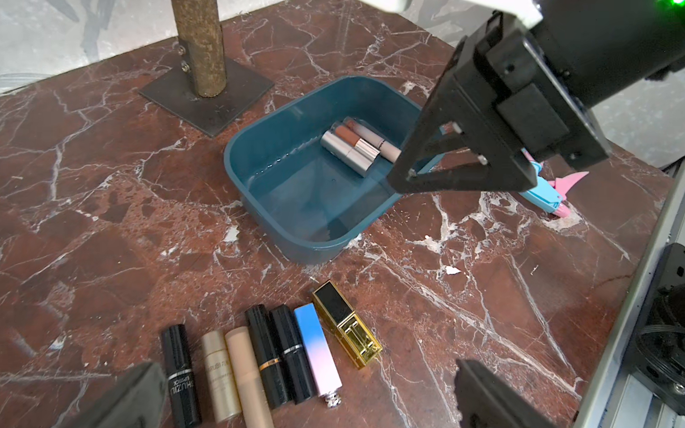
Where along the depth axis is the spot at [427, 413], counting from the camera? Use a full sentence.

In camera coordinates, the spot at [427, 413] has a depth of 277 mm.

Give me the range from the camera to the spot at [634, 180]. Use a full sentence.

The estimated depth of the spot at [634, 180] from the camera is 498 mm.

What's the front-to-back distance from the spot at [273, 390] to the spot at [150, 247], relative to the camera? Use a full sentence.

From the camera, the spot at [150, 247] is more distant than the spot at [273, 390] by 52 mm.

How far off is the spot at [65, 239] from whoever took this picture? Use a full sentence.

The distance from the camera to the spot at [65, 239] is 280 mm.

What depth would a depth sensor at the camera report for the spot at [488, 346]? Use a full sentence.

The spot at [488, 346] appears at a camera distance of 319 mm.

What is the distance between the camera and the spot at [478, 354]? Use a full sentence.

The distance from the camera to the spot at [478, 354] is 313 mm.

